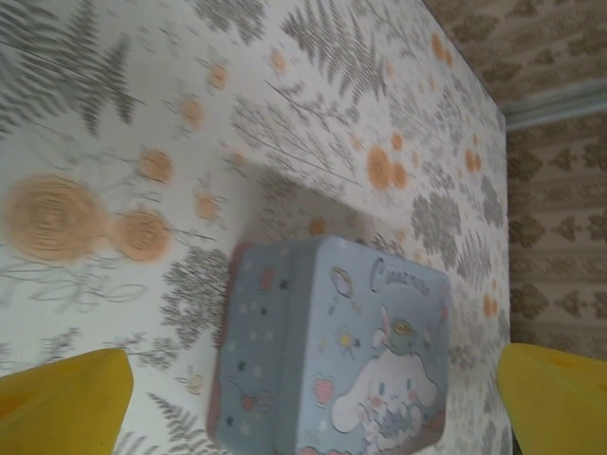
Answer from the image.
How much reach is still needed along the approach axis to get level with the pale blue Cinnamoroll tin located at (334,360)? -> Roughly 72 mm.
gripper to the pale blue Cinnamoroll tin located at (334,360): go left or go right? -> Should be right.
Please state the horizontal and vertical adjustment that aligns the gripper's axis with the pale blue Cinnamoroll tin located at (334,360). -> Move the gripper 12 mm to the right and 73 mm down.
